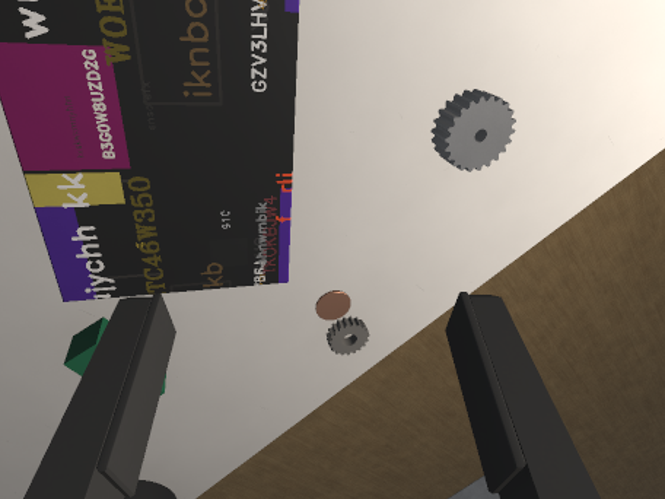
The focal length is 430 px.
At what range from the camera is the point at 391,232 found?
0.274 m

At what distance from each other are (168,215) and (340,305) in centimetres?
14.7

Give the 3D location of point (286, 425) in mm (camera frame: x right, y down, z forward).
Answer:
(-39, 145, 350)

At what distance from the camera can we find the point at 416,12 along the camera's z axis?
0.683 ft

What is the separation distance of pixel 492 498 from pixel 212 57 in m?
2.109

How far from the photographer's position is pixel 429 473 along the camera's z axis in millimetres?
1746

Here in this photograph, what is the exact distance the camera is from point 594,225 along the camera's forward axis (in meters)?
1.227

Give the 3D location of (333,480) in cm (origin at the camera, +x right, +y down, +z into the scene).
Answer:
(-0.1, 86.0, 158.8)

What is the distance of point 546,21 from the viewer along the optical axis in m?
0.228

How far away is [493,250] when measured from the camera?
30.7 cm

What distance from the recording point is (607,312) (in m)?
1.469

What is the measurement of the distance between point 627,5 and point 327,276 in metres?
0.223

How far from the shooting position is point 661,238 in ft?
4.379

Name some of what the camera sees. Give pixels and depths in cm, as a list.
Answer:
- gear (471, 120): 22.8 cm
- coin (333, 305): 29.1 cm
- box (150, 130): 15.9 cm

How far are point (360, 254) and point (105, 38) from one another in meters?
0.182
